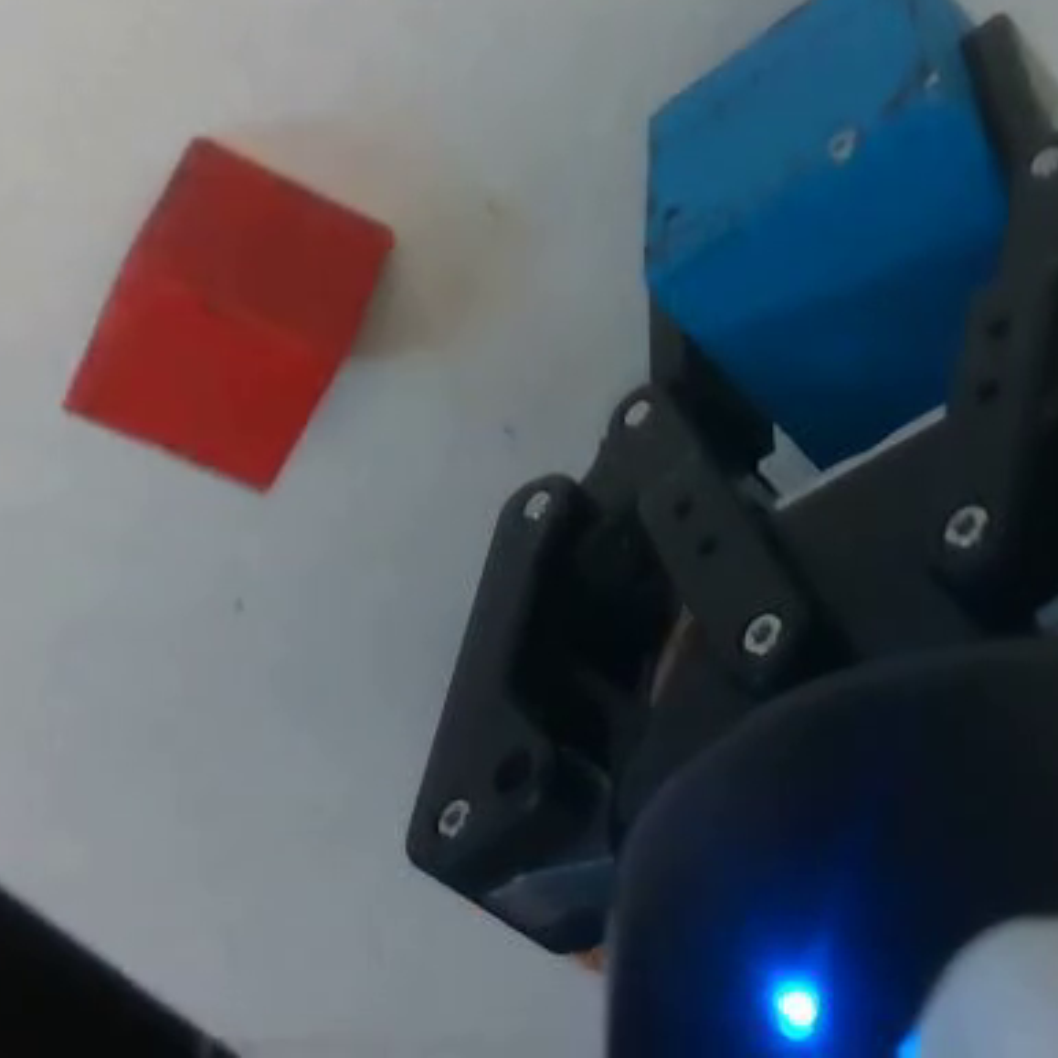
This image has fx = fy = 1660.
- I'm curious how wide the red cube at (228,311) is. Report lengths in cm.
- 4.8cm
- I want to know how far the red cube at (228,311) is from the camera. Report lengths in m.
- 0.347m
